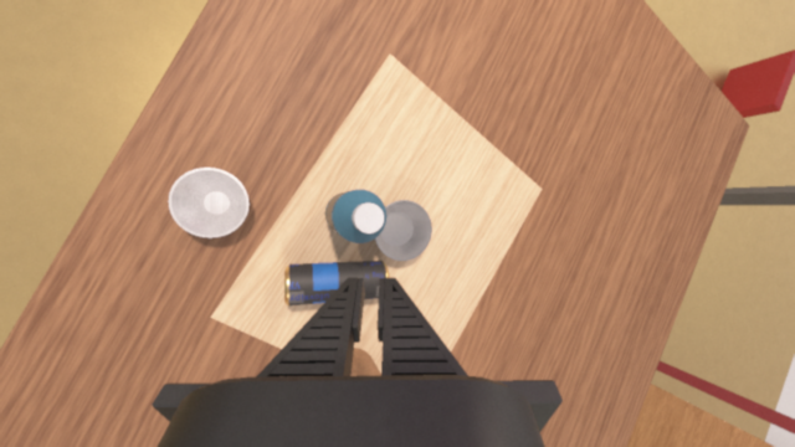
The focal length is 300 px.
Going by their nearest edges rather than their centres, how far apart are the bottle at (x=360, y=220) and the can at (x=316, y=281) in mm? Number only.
35
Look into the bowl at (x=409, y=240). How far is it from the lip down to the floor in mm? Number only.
31
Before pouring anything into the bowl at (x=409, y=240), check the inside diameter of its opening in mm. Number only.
82
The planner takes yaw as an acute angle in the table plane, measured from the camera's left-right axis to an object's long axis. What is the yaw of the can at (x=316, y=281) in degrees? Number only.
1
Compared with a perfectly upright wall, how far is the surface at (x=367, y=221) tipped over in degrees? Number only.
90
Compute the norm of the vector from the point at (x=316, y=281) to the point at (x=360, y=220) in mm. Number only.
126
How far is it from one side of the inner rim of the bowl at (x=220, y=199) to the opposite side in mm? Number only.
76
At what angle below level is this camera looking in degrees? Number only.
71
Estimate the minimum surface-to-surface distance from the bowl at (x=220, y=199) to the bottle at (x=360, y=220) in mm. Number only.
93
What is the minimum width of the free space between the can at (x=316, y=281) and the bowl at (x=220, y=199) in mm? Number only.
74
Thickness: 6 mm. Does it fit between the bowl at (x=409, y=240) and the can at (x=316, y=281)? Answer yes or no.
Yes.
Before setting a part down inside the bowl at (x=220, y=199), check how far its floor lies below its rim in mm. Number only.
30
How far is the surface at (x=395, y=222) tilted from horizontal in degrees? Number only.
0
